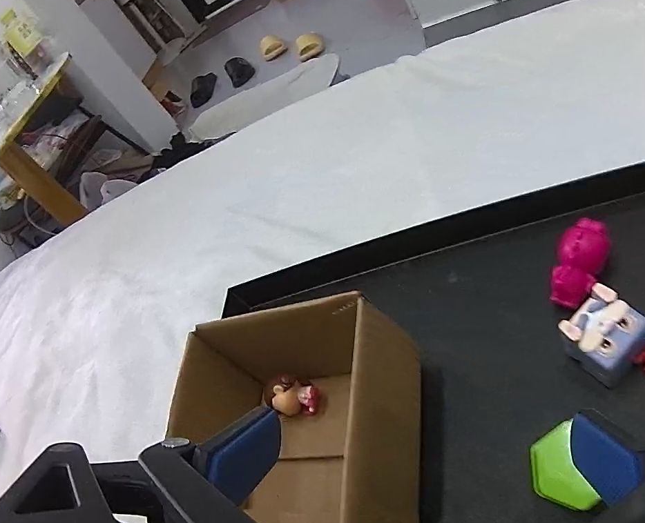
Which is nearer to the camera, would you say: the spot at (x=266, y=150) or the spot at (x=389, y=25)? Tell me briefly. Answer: The spot at (x=266, y=150), I think.
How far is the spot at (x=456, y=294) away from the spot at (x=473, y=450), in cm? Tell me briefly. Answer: That's roughly 12.4 cm.
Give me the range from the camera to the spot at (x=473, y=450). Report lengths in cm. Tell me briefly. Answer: Roughly 30.7 cm.
